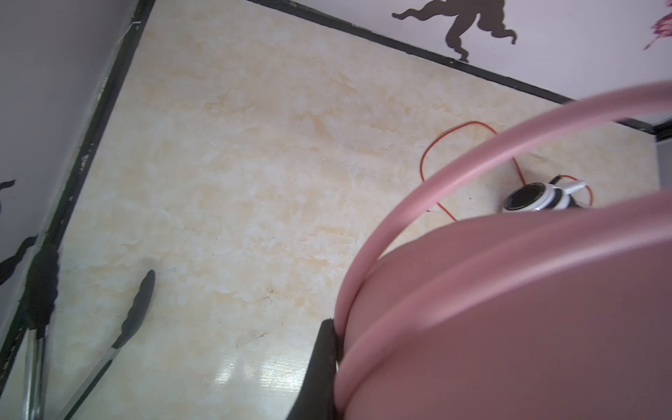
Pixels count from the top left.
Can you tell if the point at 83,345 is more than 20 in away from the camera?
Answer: no
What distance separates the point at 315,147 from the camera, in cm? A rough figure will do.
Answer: 41
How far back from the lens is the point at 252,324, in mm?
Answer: 348
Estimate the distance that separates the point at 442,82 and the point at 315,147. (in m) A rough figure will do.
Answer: 0.30
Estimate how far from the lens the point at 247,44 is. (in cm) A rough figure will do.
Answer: 42
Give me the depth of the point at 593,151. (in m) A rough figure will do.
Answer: 0.52
